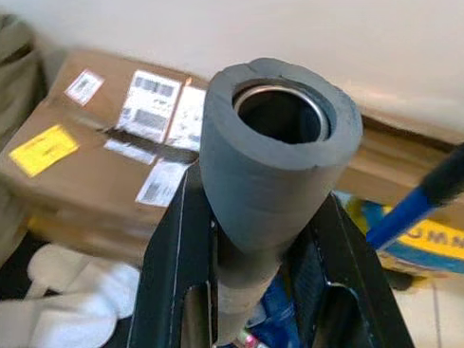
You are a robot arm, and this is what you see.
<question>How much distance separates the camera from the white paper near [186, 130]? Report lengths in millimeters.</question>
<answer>756 millimeters.</answer>
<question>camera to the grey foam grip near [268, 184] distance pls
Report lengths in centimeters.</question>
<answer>6.0 centimeters.</answer>
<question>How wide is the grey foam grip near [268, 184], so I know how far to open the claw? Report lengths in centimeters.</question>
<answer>2.5 centimeters.</answer>
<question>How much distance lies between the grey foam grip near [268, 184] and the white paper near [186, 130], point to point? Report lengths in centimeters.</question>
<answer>69.9 centimeters.</answer>
